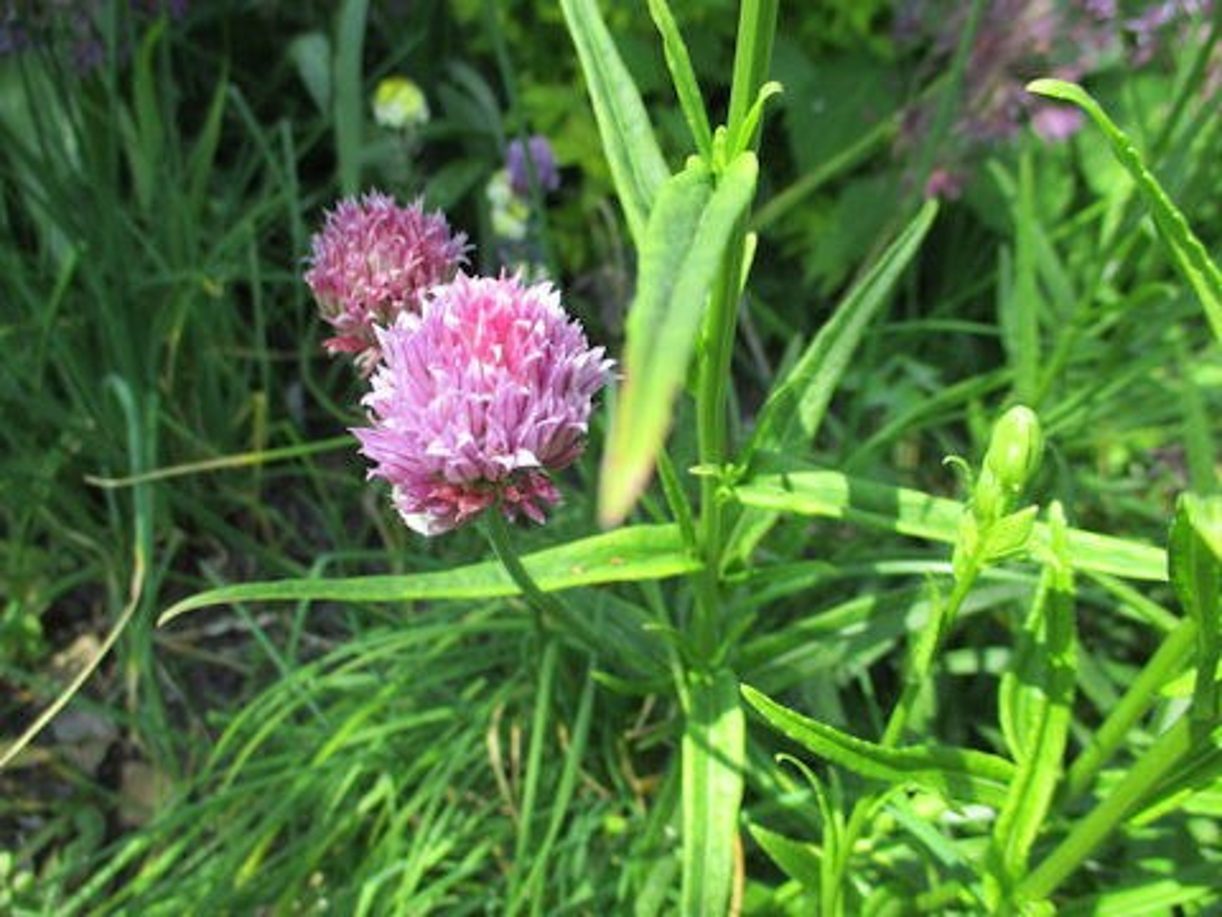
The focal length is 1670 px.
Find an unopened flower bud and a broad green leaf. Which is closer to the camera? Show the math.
Unopened flower bud: pixel (1009, 462), depth ≈ 19.7 cm
Broad green leaf: pixel (484, 576), depth ≈ 23.2 cm
Comparison: 19.7 < 23.2
Closer to the camera: unopened flower bud
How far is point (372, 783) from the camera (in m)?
0.30
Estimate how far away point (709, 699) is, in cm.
24.9
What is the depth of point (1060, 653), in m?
0.22
